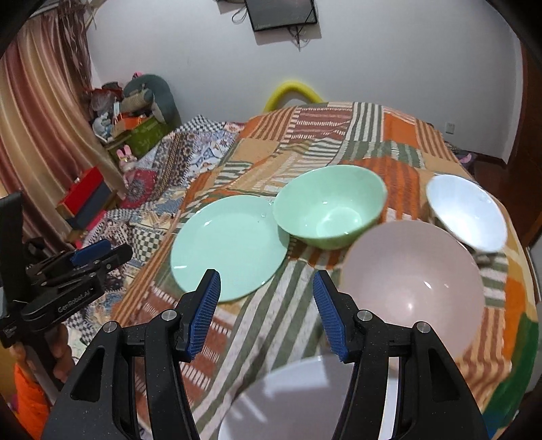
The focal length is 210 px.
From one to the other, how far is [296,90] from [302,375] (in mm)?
1454

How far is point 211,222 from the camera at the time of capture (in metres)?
0.34

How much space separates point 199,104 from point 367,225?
63.02 inches

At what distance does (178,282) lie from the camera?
264 millimetres

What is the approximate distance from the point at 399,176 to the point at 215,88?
143.8 cm

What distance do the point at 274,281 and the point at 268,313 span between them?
0.131ft

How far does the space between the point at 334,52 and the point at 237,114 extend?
829mm

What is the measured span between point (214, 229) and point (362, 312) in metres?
0.28

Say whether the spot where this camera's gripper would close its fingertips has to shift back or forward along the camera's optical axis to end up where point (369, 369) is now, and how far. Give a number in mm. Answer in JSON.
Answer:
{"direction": "back", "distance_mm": 82}

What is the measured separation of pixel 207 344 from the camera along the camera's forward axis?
0.21 metres

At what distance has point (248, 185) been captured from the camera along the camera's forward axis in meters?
0.38

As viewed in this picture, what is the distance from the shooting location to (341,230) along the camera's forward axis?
256 millimetres

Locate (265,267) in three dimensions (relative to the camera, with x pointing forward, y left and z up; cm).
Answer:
(25.8, 0.1, -5.3)

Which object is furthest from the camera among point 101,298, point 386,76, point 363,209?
point 386,76

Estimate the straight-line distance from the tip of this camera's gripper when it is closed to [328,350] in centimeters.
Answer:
10.9

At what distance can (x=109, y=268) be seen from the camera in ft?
0.51

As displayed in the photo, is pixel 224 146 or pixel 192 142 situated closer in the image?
pixel 224 146

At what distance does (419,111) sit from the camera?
1028mm

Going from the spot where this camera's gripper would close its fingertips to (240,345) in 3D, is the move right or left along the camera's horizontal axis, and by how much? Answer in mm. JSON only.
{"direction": "left", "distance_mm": 29}

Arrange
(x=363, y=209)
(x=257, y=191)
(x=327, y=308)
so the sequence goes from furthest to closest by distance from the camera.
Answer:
(x=257, y=191) → (x=363, y=209) → (x=327, y=308)

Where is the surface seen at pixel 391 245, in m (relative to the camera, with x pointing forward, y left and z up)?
(0.188, -0.130, -0.021)

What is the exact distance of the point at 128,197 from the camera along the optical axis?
0.78 metres

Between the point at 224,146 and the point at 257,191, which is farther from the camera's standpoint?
the point at 224,146

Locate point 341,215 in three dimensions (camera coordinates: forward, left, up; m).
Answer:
(0.273, -0.103, 0.013)

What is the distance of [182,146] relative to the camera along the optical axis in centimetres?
80.1

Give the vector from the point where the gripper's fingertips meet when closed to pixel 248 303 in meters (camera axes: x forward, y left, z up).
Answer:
(0.101, 0.021, -0.054)

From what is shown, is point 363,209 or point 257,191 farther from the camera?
point 257,191
